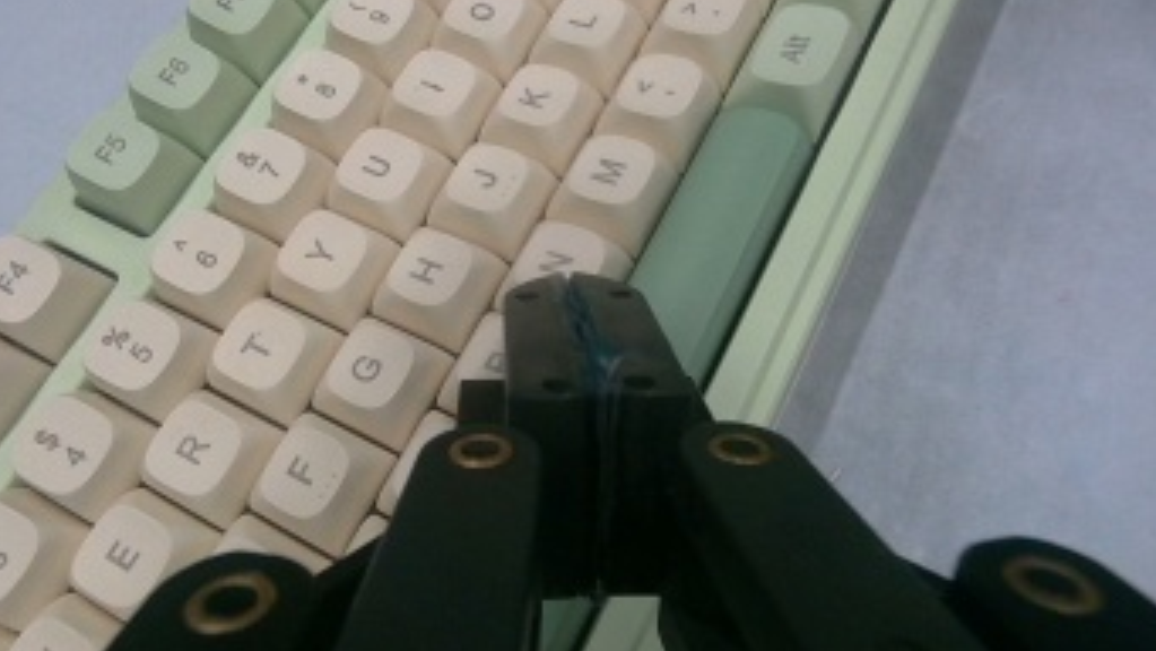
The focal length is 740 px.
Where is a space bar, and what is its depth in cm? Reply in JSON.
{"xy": [700, 262], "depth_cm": 11.5}
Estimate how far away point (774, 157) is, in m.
0.119
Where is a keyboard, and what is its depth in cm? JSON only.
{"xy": [381, 147], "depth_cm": 13.0}
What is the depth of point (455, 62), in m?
0.134
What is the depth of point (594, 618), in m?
0.105
